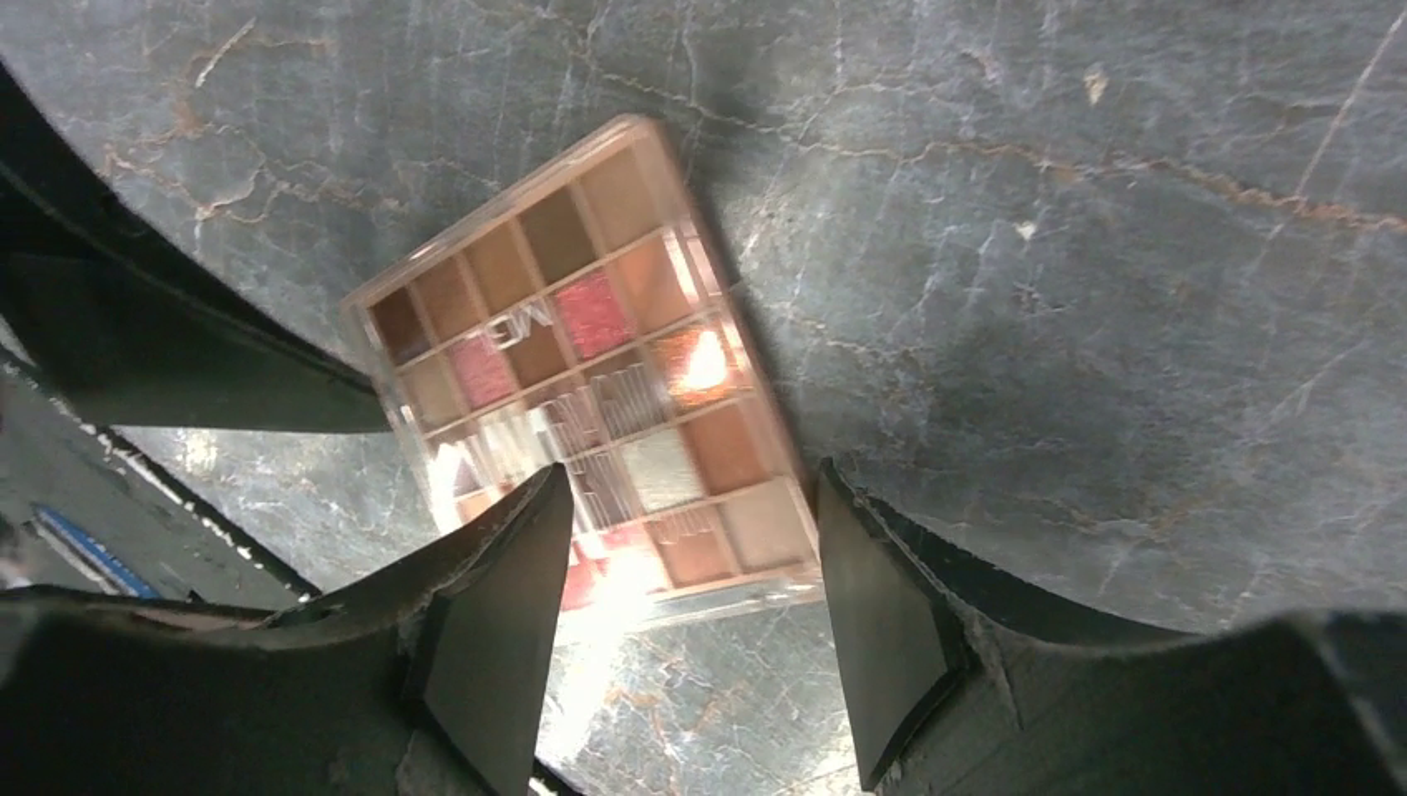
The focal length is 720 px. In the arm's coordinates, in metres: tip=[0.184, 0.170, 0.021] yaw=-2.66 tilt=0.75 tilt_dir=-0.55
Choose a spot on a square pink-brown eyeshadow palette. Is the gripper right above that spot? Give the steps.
Square pink-brown eyeshadow palette: at (550, 327)
Spot straight below the gripper: (714, 464)
Error right in the picture ≈ -0.042 m
Error up in the picture ≈ 0.028 m
Picture right, in the arm's axes = (cos(yaw), sin(yaw)) = (cos(-2.66), sin(-2.66)) = (-0.886, -0.463)
Picture up, in the arm's axes = (-sin(yaw), cos(yaw)) = (0.463, -0.886)
Move = error right × picture right + error up × picture up = -0.042 × (-0.886, -0.463) + 0.028 × (0.463, -0.886) = (0.050, -0.005) m
Target = tip + move = (0.184, 0.170) + (0.050, -0.005) = (0.234, 0.165) m
Distance to move = √(0.050² + (-0.005)²) = 0.050 m
Lined up (within 0.02 m)? 0.050 ≥ 0.02, so no
